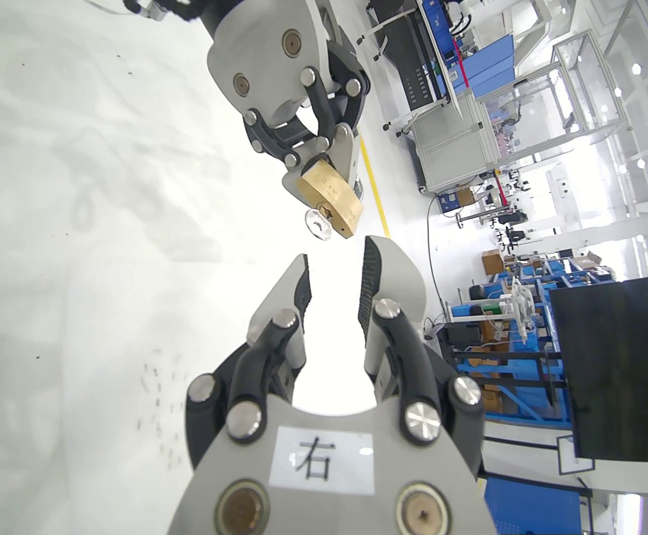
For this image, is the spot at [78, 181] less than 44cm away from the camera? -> yes
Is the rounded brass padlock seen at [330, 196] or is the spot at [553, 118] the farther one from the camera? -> the spot at [553, 118]
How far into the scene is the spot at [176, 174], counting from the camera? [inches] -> 11.4in
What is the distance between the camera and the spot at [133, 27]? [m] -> 0.273m
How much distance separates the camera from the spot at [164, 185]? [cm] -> 27.7cm
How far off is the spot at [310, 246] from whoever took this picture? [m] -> 0.430m
